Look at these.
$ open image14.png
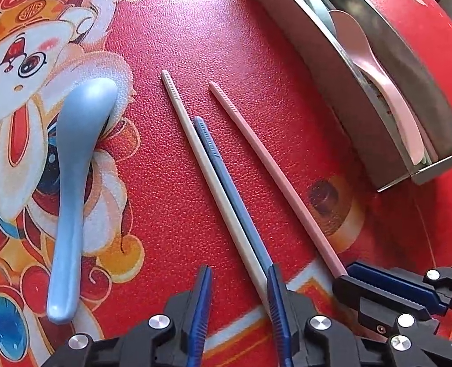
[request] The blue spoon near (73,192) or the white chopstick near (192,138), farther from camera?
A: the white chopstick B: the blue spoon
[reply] A: the white chopstick
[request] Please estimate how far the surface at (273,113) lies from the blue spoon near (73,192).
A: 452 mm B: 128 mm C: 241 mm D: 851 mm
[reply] B: 128 mm
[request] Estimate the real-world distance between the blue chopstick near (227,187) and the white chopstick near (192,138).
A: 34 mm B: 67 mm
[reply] A: 34 mm
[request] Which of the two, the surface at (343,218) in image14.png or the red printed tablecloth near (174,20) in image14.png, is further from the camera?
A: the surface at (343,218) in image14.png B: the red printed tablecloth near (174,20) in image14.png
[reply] B: the red printed tablecloth near (174,20) in image14.png
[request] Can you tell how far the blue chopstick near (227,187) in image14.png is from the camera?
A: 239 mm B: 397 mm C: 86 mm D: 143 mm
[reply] D: 143 mm
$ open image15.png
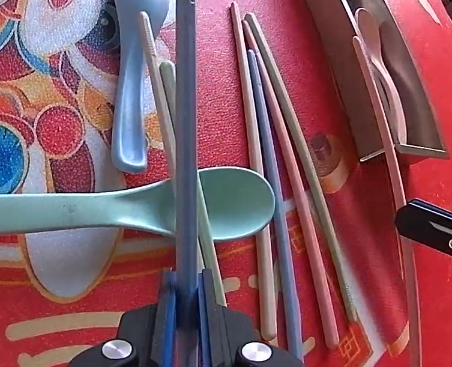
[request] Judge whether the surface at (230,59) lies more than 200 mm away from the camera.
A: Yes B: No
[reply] A: Yes
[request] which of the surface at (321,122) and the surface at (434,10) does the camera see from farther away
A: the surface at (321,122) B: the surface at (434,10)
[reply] B: the surface at (434,10)
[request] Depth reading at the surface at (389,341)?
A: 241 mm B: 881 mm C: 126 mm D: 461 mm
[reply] A: 241 mm
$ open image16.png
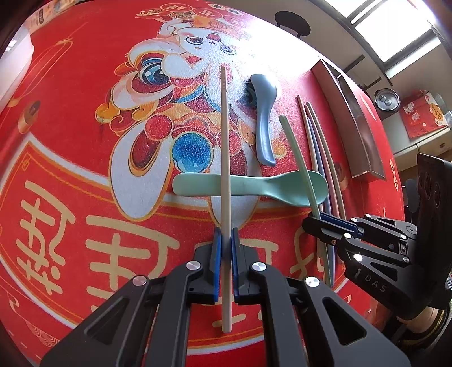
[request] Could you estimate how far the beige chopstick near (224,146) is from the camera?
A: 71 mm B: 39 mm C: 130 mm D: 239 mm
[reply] C: 130 mm
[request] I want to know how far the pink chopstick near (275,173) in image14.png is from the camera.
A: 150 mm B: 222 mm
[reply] A: 150 mm
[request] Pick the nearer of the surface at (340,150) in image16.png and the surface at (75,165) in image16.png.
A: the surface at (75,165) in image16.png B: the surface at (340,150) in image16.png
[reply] A: the surface at (75,165) in image16.png
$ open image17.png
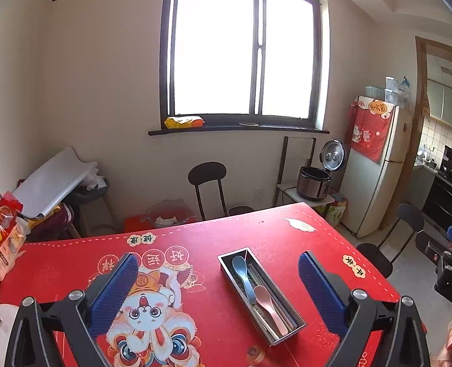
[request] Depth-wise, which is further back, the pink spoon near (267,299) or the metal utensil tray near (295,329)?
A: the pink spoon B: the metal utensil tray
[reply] A: the pink spoon
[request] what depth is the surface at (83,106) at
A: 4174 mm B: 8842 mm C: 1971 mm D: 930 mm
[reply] D: 930 mm
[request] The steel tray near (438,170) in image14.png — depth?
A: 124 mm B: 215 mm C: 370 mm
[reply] A: 124 mm
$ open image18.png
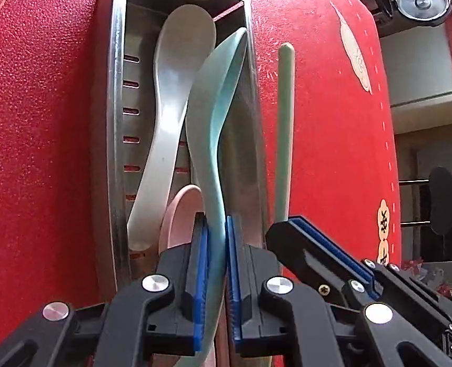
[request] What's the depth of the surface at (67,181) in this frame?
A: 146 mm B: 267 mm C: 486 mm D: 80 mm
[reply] A: 146 mm
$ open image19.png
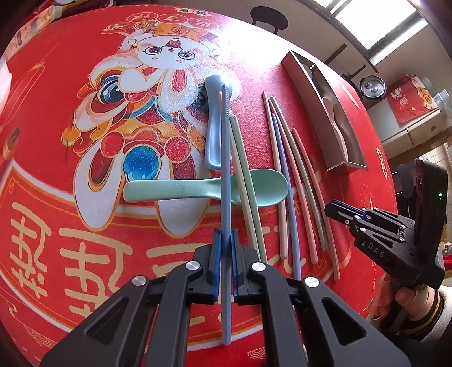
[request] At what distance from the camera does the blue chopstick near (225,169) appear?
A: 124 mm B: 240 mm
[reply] A: 124 mm
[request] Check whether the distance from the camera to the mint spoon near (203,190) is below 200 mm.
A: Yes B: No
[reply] A: Yes
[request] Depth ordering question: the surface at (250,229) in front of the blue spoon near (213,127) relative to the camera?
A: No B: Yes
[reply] B: Yes
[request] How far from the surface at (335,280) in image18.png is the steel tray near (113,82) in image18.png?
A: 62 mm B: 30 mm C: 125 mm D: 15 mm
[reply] C: 125 mm
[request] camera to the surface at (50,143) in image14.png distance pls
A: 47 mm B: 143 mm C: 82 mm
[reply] B: 143 mm
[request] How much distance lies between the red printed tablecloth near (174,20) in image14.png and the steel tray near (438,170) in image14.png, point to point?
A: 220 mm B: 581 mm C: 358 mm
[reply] A: 220 mm
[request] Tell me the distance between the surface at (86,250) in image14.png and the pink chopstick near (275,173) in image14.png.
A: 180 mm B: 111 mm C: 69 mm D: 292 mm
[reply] B: 111 mm
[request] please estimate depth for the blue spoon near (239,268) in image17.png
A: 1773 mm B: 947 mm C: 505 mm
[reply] C: 505 mm
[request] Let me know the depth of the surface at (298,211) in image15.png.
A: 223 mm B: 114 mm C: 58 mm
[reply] A: 223 mm
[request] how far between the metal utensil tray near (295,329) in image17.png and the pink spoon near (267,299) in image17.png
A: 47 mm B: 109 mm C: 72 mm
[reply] B: 109 mm
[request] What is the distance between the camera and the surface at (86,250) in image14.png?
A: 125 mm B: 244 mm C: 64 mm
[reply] A: 125 mm
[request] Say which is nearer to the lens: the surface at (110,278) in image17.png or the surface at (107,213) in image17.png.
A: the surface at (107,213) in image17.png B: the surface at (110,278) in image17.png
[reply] B: the surface at (110,278) in image17.png
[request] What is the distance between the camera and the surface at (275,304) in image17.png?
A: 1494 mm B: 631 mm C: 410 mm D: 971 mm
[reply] C: 410 mm
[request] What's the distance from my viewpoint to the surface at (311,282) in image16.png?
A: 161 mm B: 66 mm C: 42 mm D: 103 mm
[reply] B: 66 mm
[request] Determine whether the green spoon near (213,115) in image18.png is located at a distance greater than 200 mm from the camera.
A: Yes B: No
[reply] B: No
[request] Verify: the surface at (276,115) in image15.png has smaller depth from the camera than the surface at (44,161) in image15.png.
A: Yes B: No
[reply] B: No
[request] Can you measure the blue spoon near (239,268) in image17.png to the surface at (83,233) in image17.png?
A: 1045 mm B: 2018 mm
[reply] A: 1045 mm
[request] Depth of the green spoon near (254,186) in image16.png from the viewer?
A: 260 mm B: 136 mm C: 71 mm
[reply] B: 136 mm
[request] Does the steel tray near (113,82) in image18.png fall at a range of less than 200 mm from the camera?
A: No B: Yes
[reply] B: Yes
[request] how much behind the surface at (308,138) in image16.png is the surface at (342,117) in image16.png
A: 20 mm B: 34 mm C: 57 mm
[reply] B: 34 mm
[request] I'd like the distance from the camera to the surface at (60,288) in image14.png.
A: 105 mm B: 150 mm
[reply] A: 105 mm
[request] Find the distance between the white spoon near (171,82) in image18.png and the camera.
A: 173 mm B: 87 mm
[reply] A: 173 mm
